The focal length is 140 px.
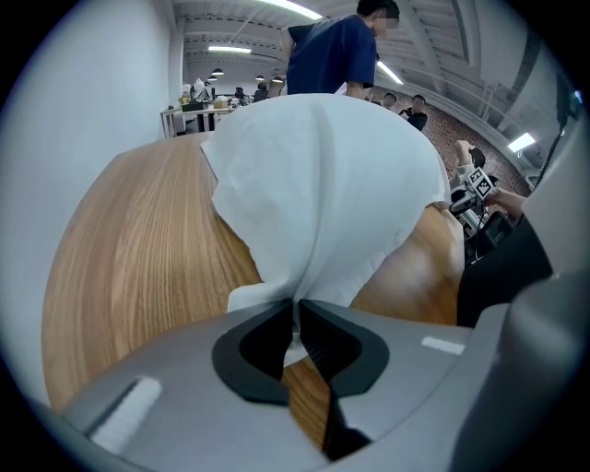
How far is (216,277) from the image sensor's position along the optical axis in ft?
0.407

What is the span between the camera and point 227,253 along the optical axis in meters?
0.143

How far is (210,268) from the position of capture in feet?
0.419

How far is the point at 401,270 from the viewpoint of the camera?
174mm

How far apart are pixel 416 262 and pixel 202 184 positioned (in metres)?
0.389

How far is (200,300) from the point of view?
0.107 meters

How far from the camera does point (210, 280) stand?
0.121 metres

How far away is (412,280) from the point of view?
0.546ft

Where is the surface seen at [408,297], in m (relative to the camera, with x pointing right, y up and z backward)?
(0.153, -0.088, -0.149)

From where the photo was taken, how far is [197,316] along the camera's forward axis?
0.337 feet

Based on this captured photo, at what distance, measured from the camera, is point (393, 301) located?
0.468ft

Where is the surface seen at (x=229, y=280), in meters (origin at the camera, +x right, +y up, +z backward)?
(-0.066, -0.047, -0.125)

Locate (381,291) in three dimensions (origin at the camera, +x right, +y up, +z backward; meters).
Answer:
(0.105, -0.073, -0.149)
